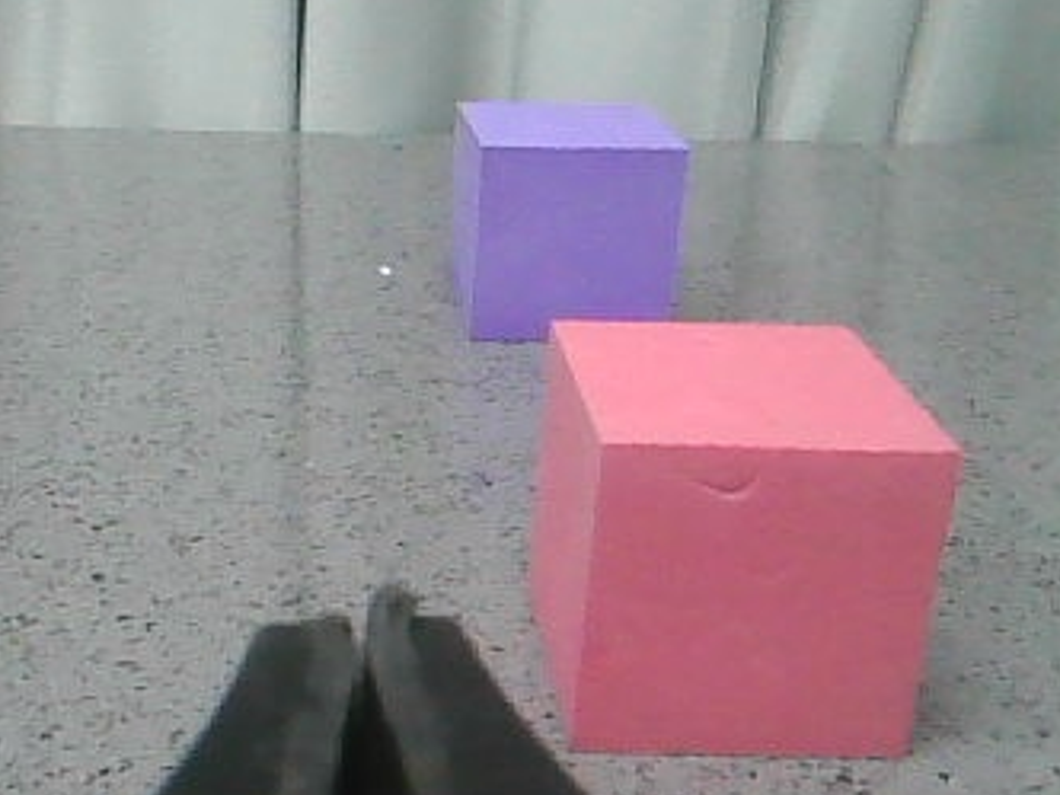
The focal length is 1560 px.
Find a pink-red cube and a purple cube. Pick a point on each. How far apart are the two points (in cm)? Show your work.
Pink-red cube: at (745, 493), depth ≈ 25.6 cm
Purple cube: at (566, 189), depth ≈ 44.9 cm
Gap in the image plane ≈ 7.1 cm
Depth gap = 44.9 − 25.6 = 19.3 cm
Distance = √(gap in the image plane² + depth gap²) = √(7.1² + 19.3²) = 20.6 cm
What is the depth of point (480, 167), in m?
0.450
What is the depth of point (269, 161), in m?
0.668
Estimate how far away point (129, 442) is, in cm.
39.1
